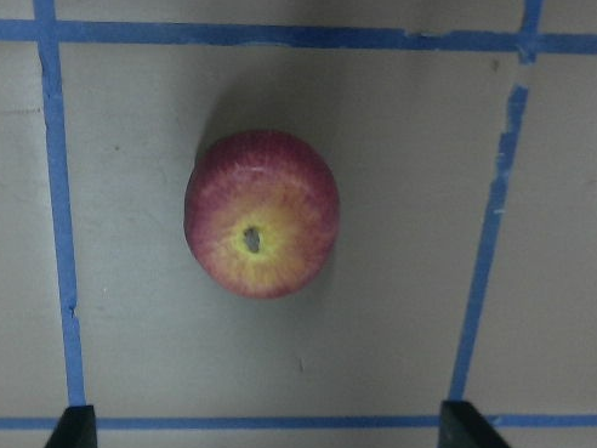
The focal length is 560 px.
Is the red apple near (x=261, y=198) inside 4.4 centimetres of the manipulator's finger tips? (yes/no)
no
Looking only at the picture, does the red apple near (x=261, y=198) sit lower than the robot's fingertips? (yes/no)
no
